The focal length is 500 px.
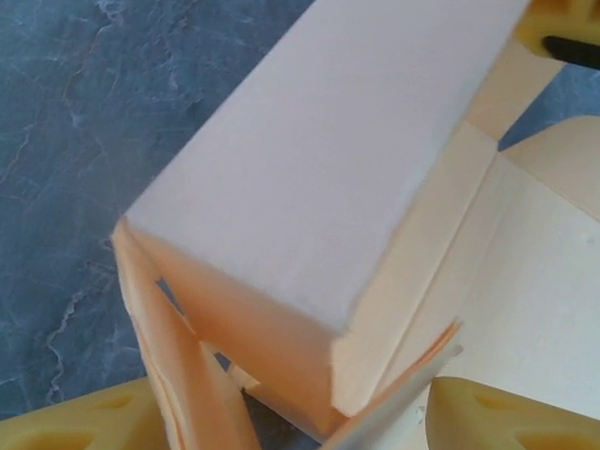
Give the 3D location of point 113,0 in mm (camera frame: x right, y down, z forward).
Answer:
(-74, -90, 194)

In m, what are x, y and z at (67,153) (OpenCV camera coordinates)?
(-0.081, -0.025, 0.170)

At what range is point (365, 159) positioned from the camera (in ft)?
0.251

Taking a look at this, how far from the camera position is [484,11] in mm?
90

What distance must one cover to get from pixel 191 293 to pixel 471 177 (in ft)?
0.519

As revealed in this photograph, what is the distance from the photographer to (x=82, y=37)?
18.5cm

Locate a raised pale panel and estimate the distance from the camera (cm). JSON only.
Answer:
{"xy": [340, 140], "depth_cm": 7.9}

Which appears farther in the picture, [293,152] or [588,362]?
[588,362]

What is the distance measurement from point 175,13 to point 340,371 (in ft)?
0.506

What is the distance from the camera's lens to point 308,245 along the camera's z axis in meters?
0.071

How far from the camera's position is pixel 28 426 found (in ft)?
0.233

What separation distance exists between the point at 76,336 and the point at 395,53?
0.127 meters

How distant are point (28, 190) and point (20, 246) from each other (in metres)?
0.020

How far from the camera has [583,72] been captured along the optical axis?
0.252m

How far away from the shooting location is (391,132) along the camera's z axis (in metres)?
0.078

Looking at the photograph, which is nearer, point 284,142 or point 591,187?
point 284,142

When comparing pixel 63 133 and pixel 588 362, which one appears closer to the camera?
pixel 63 133

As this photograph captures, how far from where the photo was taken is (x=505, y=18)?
3.47 inches
